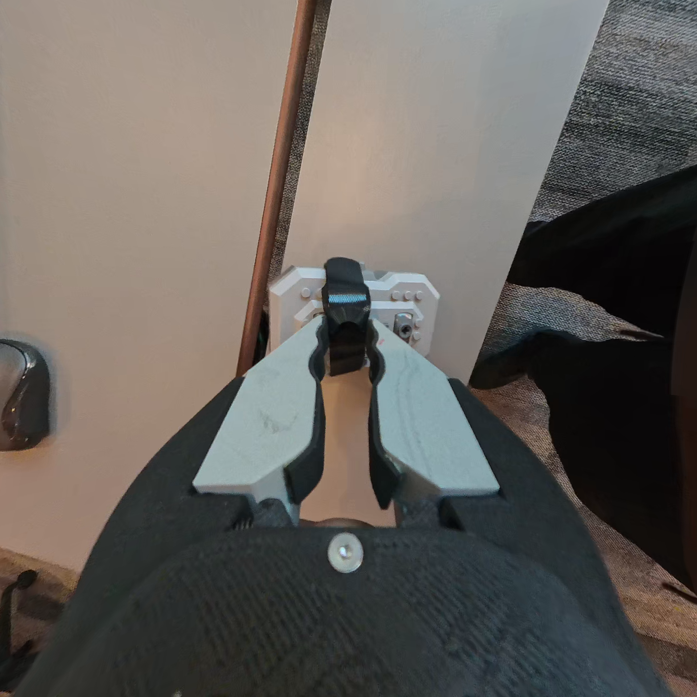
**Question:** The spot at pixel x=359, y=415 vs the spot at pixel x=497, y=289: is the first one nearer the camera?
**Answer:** no

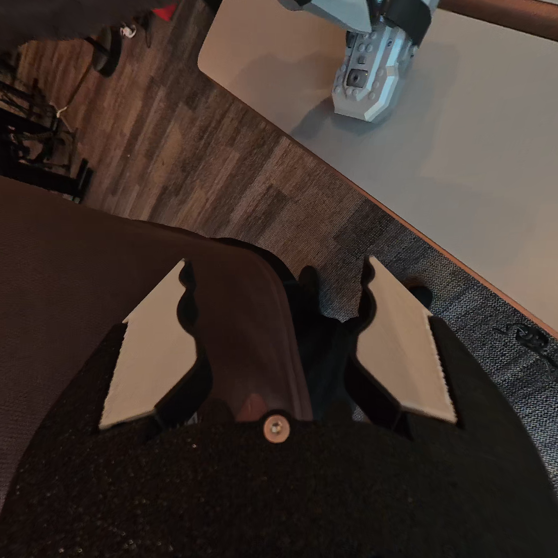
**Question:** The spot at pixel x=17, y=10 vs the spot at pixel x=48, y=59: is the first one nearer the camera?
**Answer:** yes

